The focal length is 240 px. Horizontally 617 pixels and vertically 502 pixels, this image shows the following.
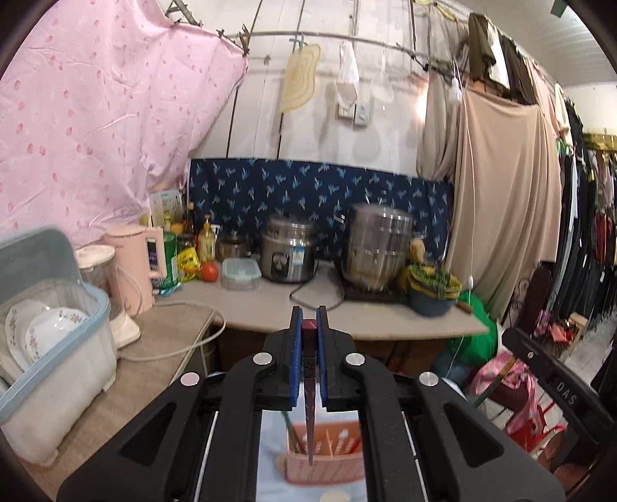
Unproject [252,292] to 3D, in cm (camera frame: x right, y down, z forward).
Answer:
(-21.6, 16.3, 88.0)

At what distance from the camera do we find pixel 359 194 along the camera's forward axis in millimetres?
1168

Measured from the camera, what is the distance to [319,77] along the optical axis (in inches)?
42.66

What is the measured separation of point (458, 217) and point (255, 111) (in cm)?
124.4

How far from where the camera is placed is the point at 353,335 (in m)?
0.707

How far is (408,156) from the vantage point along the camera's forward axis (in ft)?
4.059

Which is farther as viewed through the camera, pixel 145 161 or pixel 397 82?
pixel 397 82

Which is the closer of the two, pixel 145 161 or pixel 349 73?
pixel 145 161

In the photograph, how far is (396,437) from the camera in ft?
0.137

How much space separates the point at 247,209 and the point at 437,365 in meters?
1.294

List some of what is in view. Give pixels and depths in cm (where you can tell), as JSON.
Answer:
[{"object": "dish box", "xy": [50, 340]}, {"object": "pink kettle", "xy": [137, 267], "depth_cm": 54.2}]

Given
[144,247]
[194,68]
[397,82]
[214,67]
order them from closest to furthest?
[144,247] < [194,68] < [214,67] < [397,82]

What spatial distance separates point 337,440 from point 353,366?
0.354 metres

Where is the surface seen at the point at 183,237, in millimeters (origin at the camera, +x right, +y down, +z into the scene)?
(-554, -57, 940)

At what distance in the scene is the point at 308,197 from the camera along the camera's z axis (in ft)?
3.841

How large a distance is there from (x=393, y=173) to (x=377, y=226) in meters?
0.473

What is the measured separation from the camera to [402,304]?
0.929 m

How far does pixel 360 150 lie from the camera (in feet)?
3.992
